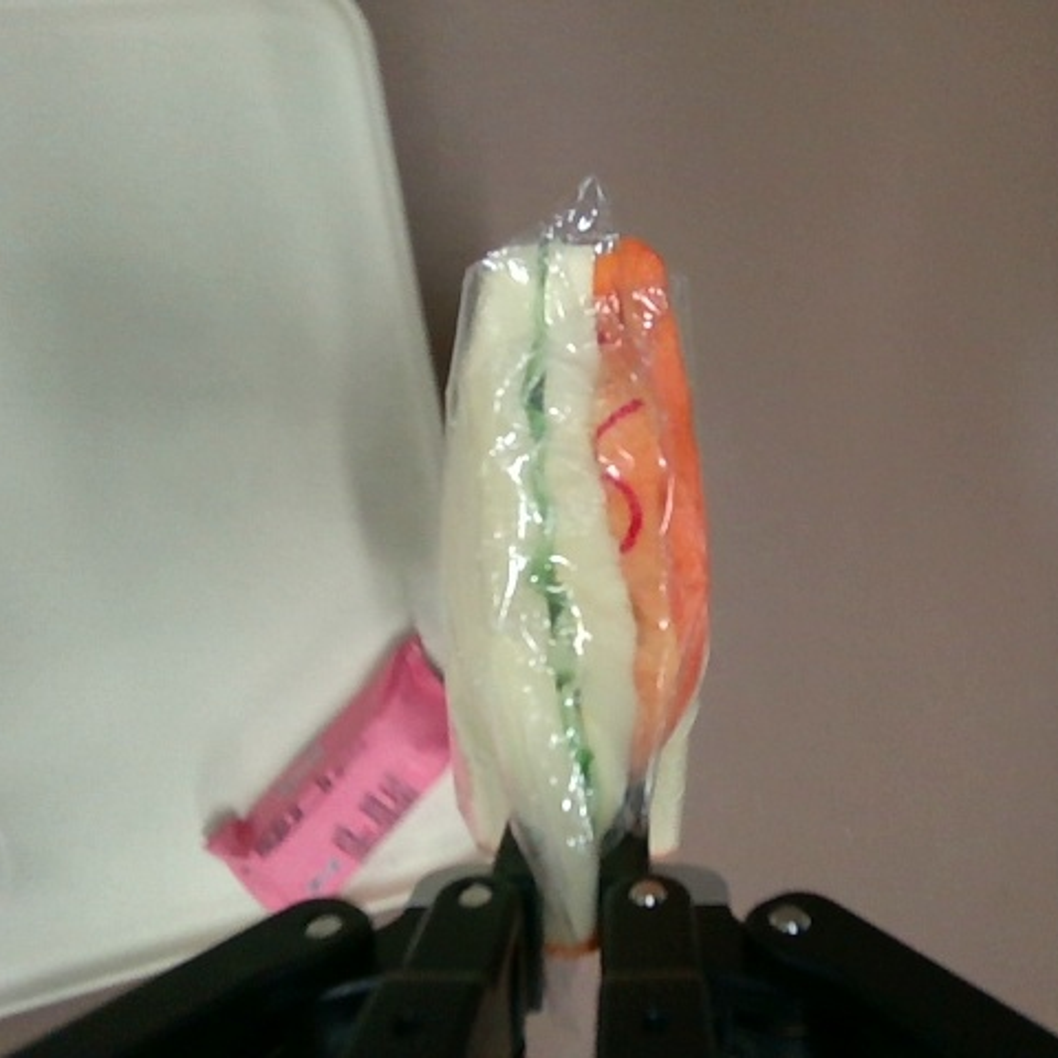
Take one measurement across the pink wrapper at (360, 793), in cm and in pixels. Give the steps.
Real size ≈ 4.8 cm
Edge pixels: (312, 743), (393, 827)
Apparent size = √((393 - 312)² + (827 - 743)²) = 117 px
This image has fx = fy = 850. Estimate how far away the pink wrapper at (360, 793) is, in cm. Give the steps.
Depth = focal length × real size / apparent size = 850 × 4.8 / 117 = 34.9 cm
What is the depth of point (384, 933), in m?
0.104
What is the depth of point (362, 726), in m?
0.332
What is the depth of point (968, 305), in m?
0.414
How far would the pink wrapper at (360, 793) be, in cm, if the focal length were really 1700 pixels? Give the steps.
Depth = focal length × real size / apparent size = 1700 × 4.8 / 117 = 69.7 cm
